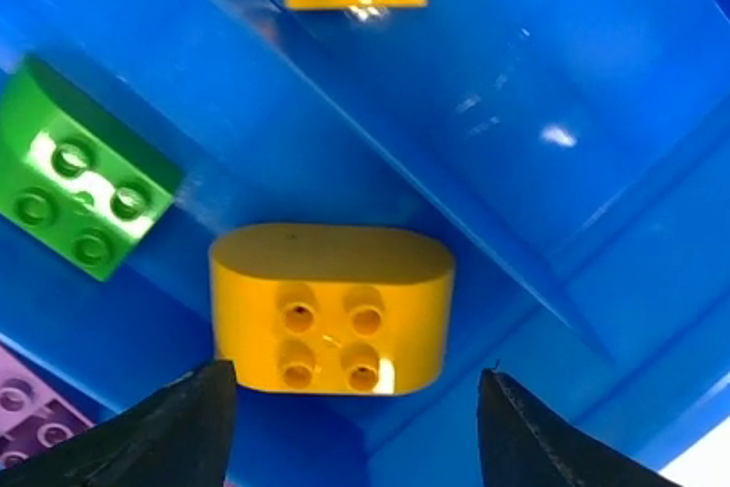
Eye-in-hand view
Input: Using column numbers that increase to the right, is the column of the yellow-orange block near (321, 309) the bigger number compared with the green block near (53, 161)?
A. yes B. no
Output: A
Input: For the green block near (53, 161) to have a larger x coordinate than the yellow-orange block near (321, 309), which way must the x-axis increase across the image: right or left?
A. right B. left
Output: B
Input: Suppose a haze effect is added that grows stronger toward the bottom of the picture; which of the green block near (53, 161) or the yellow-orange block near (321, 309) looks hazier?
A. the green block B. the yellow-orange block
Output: B
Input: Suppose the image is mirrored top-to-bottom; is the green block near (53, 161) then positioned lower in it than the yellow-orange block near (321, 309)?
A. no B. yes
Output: B
